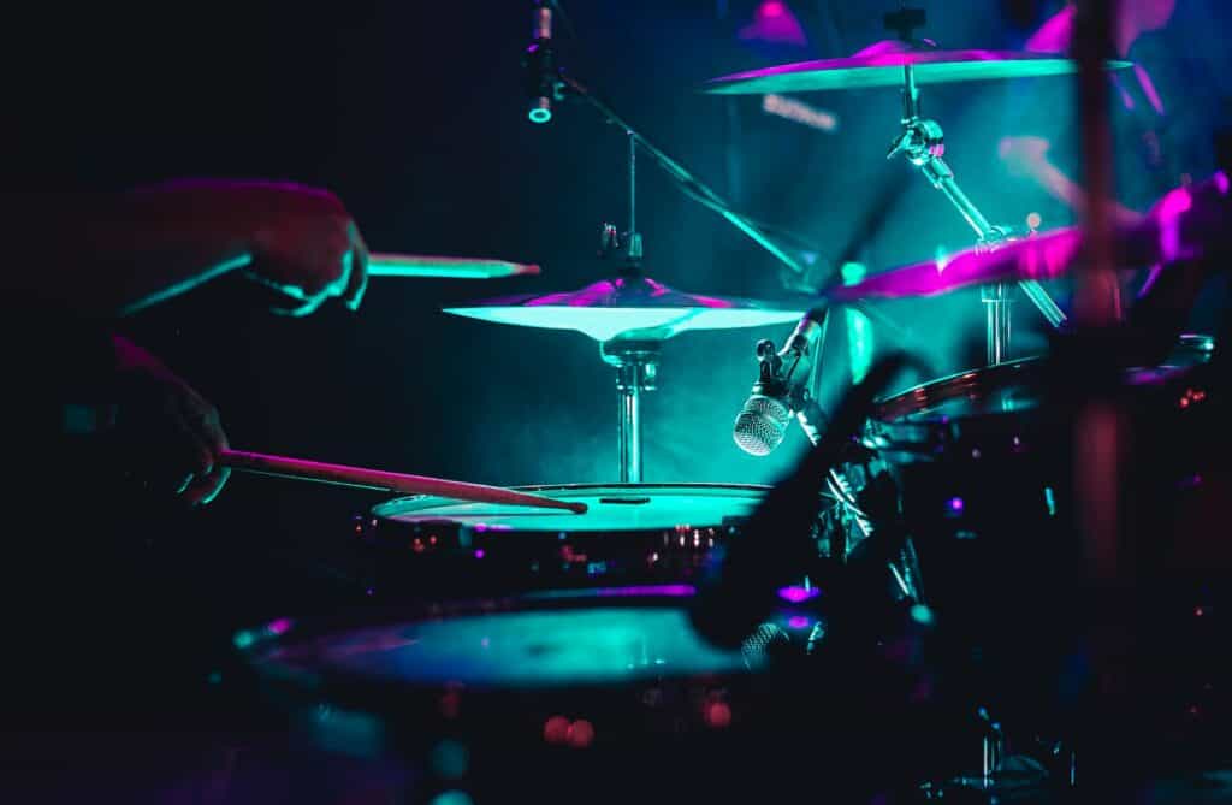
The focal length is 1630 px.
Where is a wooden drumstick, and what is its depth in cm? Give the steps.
Location: (385, 480)
Endpoints: (221, 457), (584, 507)
Apparent size = sqrt((584 - 221)^2 + (507 - 457)^2) = 366 px
Physical size: about 30.8 cm
Depth = focal length * physical size / apparent size = 1630 * 30.8 / 366 = 137.2 cm
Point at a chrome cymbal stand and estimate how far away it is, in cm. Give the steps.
Location: (942, 178)
Endpoints: (888, 19), (1007, 355)
Apparent size = sqrt((1007 - 888)^2 + (355 - 19)^2) = 356 px
Physical size: about 36.6 cm
Depth = focal length * physical size / apparent size = 1630 * 36.6 / 356 = 167.6 cm
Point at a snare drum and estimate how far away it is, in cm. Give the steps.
Location: (552, 539)
Endpoints: (371, 554), (748, 516)
Apparent size = sqrt((748 - 371)^2 + (554 - 516)^2) = 379 px
Physical size: about 32.2 cm
Depth = focal length * physical size / apparent size = 1630 * 32.2 / 379 = 138.5 cm
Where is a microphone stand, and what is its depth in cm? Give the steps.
Location: (714, 197)
Endpoints: (558, 77), (908, 343)
Apparent size = sqrt((908 - 558)^2 + (343 - 77)^2) = 440 px
Physical size: about 48.2 cm
Depth = focal length * physical size / apparent size = 1630 * 48.2 / 440 = 178.6 cm
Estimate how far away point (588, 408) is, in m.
2.210
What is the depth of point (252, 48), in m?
1.943
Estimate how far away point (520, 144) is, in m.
2.113
